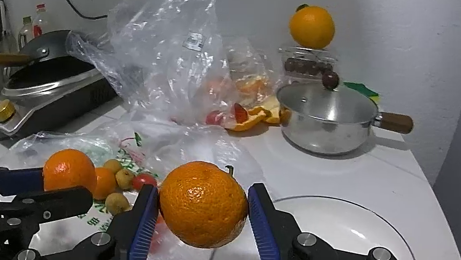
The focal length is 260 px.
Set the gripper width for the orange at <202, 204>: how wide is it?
4.2 cm.

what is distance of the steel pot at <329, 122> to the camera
31.7 cm.

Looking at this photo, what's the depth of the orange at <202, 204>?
10.4 cm.

